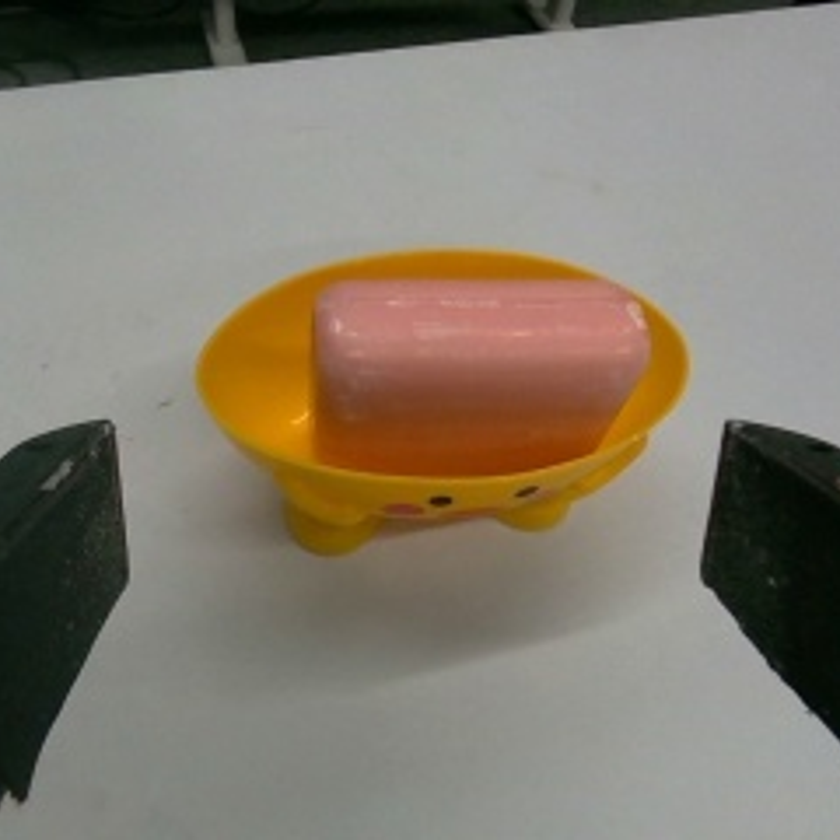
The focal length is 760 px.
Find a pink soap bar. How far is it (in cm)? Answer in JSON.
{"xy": [481, 372], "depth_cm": 17.0}
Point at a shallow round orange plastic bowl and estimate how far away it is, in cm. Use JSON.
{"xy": [257, 351], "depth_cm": 20.5}
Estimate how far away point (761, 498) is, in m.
0.088
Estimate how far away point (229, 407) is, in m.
0.194
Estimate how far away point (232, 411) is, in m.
0.195
